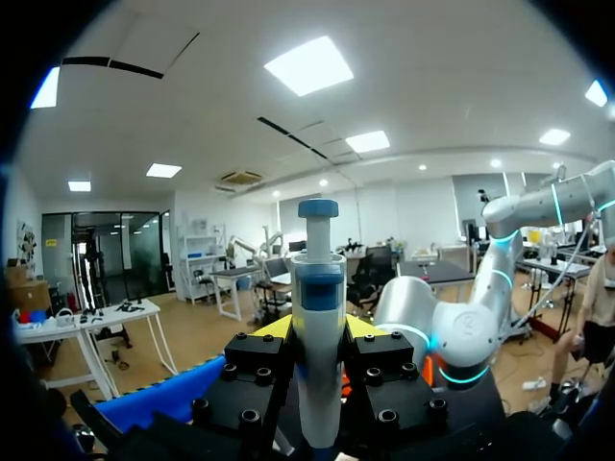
Operator: Quick one: depth of point (333, 181) (m)? Return JSON.
Robot: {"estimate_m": 4.85}
Operator: Quick one: depth of point (460, 243) (m)? Return JSON.
Robot: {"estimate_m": 4.18}
Operator: Quick one: depth of point (335, 136) (m)? Return JSON.
Robot: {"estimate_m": 2.74}
Operator: Quick one: depth of point (179, 251) (m)? Return JSON.
Robot: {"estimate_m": 3.96}
